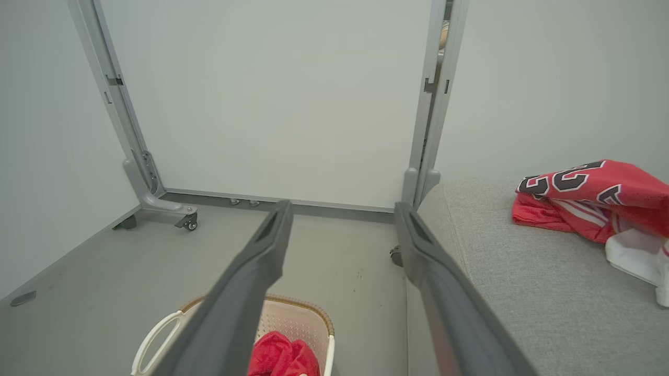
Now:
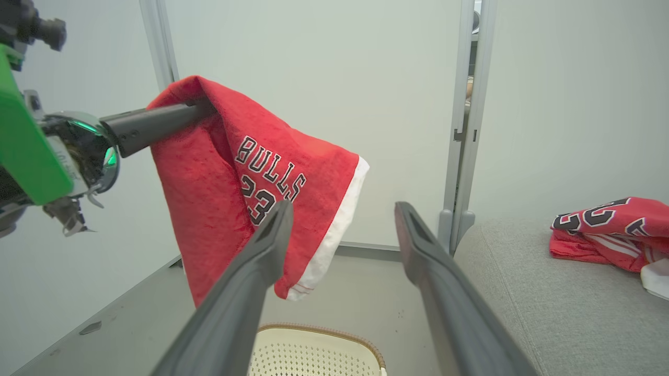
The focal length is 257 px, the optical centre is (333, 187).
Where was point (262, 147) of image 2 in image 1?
moved
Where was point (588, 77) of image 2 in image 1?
[572, 25]
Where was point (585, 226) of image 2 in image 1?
[553, 191]
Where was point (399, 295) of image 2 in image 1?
[360, 254]
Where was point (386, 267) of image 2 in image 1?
[349, 226]
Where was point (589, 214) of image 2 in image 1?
[560, 177]
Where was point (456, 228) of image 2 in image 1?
[420, 187]
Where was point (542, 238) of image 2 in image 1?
[505, 202]
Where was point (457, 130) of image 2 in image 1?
[428, 80]
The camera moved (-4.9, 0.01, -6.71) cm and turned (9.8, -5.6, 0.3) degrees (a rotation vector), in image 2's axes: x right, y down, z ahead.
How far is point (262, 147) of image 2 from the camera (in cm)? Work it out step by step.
Match in image 1: it moved, so can't triangulate
Depth by eye ≈ 17.5 cm
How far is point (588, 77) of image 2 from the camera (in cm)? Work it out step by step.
Match in image 1: (572, 25)
Lens distortion: too large to triangulate
Depth by eye ≈ 63.5 cm
